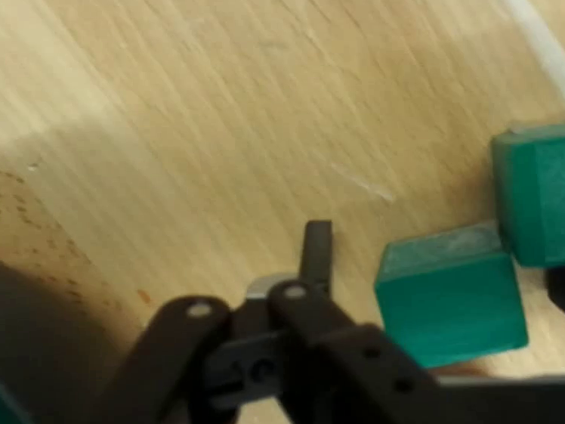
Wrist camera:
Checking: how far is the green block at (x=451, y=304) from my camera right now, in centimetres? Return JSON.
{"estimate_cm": 12.9}
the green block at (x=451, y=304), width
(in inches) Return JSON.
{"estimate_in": 1.3}
